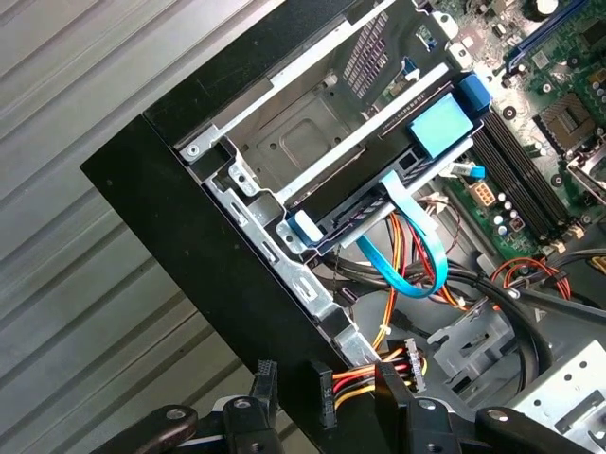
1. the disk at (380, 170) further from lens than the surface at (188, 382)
Nope.
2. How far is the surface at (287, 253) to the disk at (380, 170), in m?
0.06m.
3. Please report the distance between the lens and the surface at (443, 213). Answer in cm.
34cm.
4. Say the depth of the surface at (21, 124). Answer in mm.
322mm.
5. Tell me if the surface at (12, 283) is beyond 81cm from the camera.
Nope.
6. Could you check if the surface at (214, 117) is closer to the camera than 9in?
Yep.
